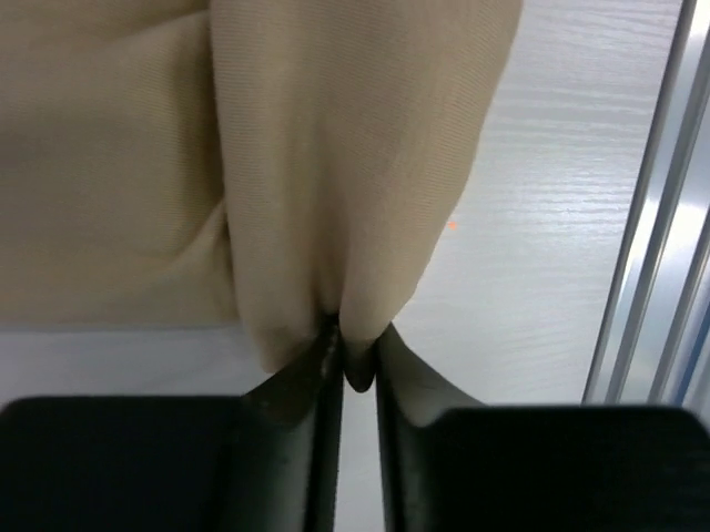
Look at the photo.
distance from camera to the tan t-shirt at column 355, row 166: 10.7 centimetres
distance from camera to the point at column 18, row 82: 10.3 centimetres
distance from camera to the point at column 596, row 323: 19.7 centimetres
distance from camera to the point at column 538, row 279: 17.8 centimetres
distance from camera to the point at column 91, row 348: 13.3 centimetres
